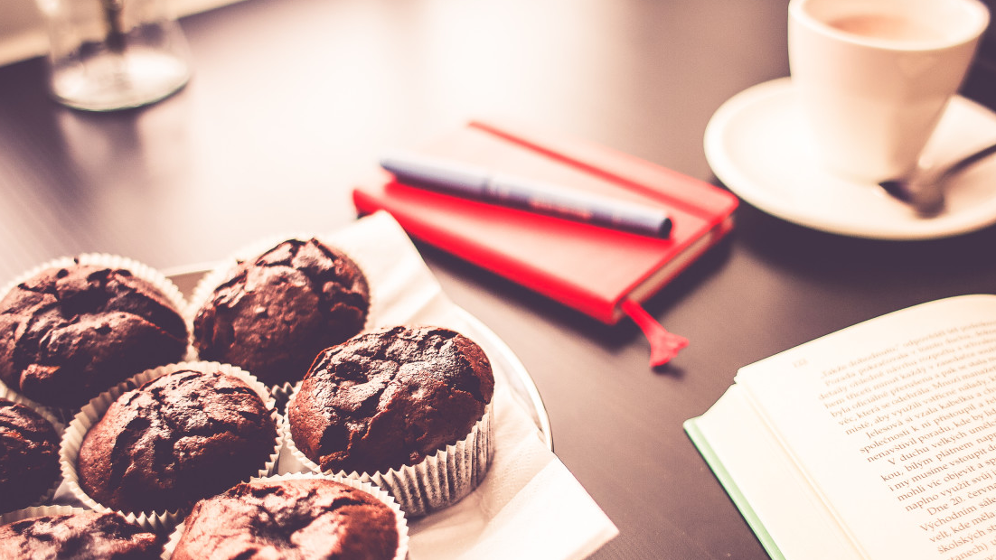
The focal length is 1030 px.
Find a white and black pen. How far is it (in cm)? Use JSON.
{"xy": [526, 193], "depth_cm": 40.3}
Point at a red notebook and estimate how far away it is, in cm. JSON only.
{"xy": [564, 242], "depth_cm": 39.5}
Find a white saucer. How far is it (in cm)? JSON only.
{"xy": [846, 205], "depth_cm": 42.6}
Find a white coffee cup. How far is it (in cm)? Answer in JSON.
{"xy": [878, 66], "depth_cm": 39.0}
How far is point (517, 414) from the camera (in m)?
0.33
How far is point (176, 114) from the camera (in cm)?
47.4
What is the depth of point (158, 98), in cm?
47.7
